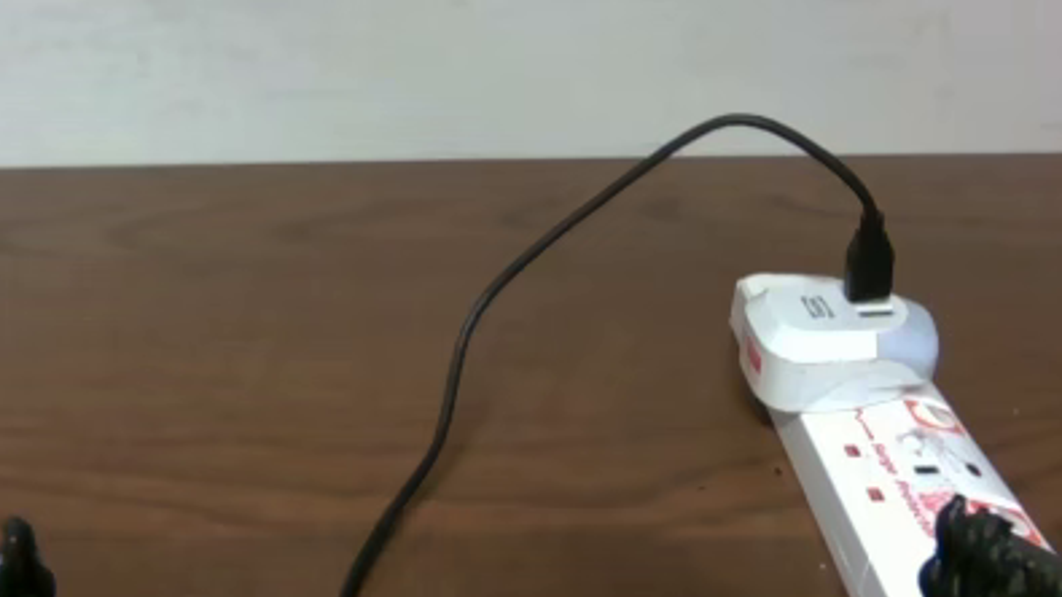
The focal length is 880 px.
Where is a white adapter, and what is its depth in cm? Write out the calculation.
Pixel: (837, 356)
Opposite edges: (807, 496), (960, 424)
Size in the image = sqrt((960 - 807)**2 + (496 - 424)**2) = 169 px
Physical size ~ 6.3 cm
Depth = focal length * physical size / size in the image = 880 * 6.3 / 169 = 32.8 cm
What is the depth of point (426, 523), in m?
0.322
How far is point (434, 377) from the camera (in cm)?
39.9
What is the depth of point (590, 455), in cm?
35.0
